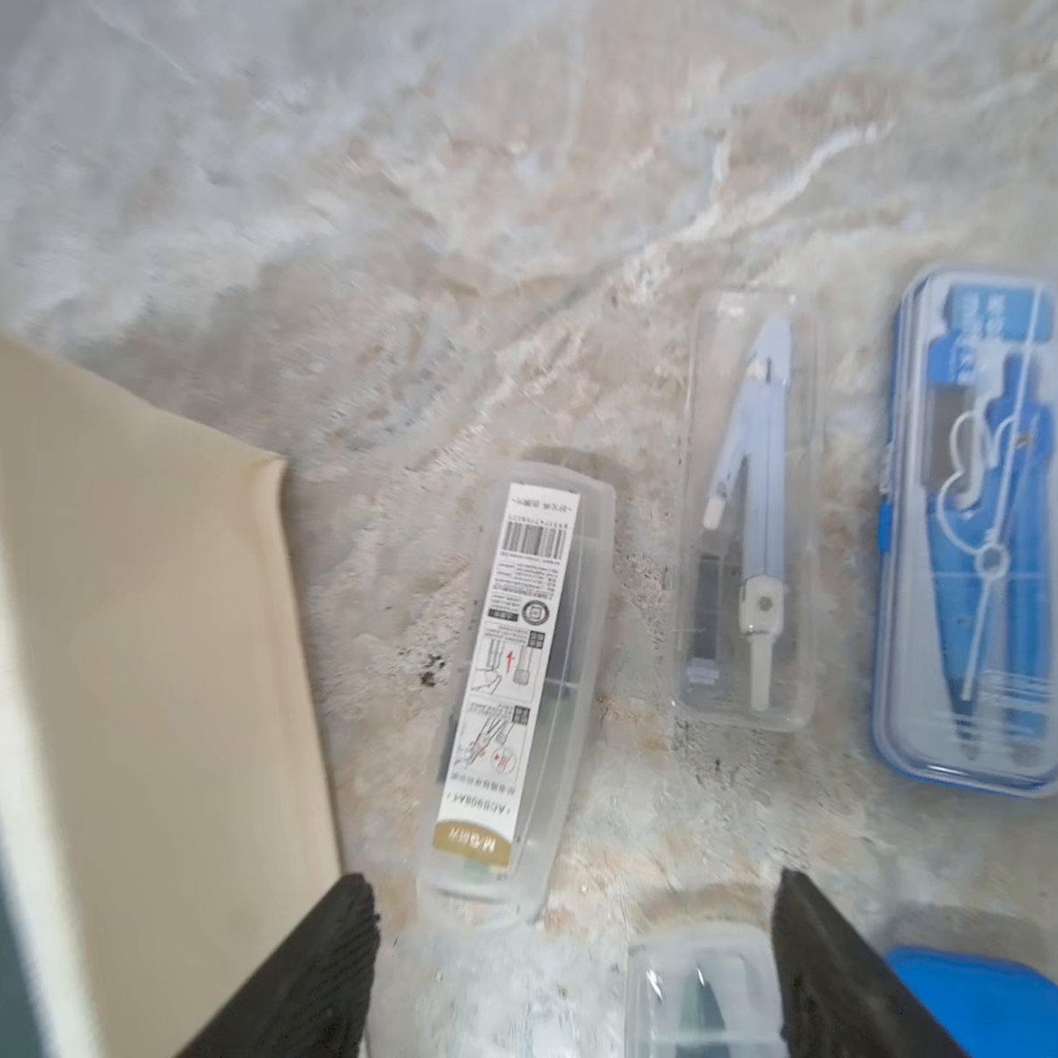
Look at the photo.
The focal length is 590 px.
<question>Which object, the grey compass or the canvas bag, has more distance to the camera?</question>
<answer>The grey compass</answer>
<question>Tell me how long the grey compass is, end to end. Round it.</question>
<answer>15 centimeters</answer>
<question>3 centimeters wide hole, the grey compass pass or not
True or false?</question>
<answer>False</answer>
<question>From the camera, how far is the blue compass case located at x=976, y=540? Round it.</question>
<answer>18 centimeters</answer>
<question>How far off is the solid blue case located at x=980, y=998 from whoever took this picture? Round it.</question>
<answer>16 centimeters</answer>
